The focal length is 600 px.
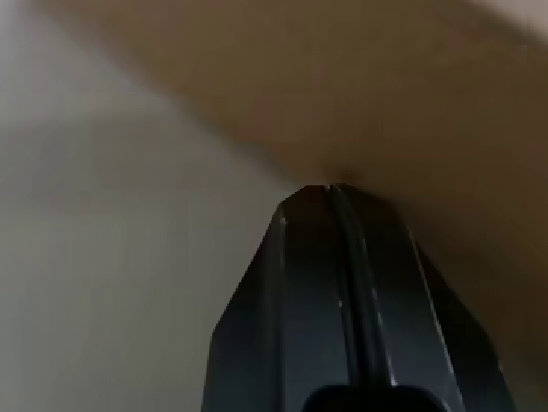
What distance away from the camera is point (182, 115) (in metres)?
0.11

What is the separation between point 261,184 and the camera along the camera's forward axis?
0.10 m

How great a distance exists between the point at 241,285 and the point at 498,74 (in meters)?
0.04

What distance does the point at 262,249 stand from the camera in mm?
75

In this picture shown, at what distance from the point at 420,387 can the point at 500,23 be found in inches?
1.39

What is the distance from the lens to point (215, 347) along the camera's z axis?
0.06m

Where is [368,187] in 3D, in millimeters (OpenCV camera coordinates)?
(14, -3, 86)

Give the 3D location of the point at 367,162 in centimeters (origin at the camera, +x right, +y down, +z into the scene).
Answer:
(1.3, -0.6, 8.2)

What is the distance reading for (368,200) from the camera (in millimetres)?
82

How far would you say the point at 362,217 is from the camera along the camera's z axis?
0.07 meters

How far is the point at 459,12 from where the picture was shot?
0.183 feet

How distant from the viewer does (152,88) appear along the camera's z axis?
10.9 centimetres

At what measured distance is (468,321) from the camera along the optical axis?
66mm

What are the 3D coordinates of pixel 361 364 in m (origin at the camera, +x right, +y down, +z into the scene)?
(0.009, 0.016, 0.061)

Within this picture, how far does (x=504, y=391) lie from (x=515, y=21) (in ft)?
0.12
